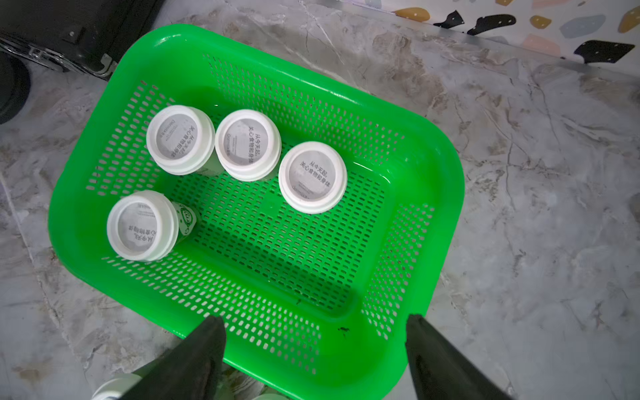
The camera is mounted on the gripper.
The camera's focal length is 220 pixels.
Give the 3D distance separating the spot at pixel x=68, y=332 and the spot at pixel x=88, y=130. About 27.3 centimetres.
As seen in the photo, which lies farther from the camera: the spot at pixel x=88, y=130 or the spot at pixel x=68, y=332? The spot at pixel x=68, y=332, I'd say.
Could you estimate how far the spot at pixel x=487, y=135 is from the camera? The camera is 31.0 centimetres from the spot at pixel x=487, y=135.
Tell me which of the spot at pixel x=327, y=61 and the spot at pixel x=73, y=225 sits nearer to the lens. Closer: the spot at pixel x=73, y=225
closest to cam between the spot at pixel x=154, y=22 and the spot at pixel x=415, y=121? Going with the spot at pixel x=415, y=121.
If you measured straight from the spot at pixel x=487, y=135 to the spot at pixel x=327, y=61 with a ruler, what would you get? They're about 24.8 centimetres apart.
